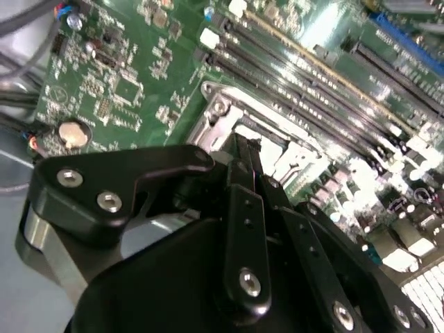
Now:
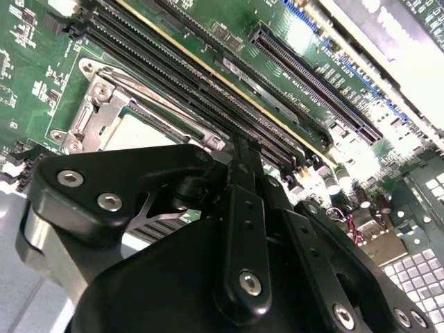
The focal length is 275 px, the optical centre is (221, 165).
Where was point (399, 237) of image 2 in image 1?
out of view
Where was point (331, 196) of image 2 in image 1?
[411, 181]
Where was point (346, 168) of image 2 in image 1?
[423, 155]
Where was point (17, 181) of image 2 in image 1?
hidden
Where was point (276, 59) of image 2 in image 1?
[367, 64]
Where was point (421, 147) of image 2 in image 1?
out of view
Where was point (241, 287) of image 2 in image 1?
on the gripper
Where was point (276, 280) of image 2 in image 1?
on the gripper
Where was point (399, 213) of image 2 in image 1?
out of view
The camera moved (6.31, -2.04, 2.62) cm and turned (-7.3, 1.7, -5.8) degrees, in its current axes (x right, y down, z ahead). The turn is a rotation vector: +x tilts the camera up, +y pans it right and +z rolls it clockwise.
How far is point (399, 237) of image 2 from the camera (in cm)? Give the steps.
Match in image 1: out of view, so can't triangulate
Estimated depth ≈ 17.2 cm
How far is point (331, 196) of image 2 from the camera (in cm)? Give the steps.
Match in image 1: (411, 181)
Lens distortion: small
Corrected for the turn = (411, 181) rotated by (7.3, -1.7, 5.8) degrees = (398, 164)
Parallax in x = 398 − 331 = 67 px
Pixels from centre = 398 − 221 = 177 px
Depth = (focal length × move right − pixels from centre × move ahead) / parallax = (275 × 6.31 − 177 × 2.62) / 67 = (1735.25 − 463.74) / 67 = 1271.51 / 67 = 19.0 cm
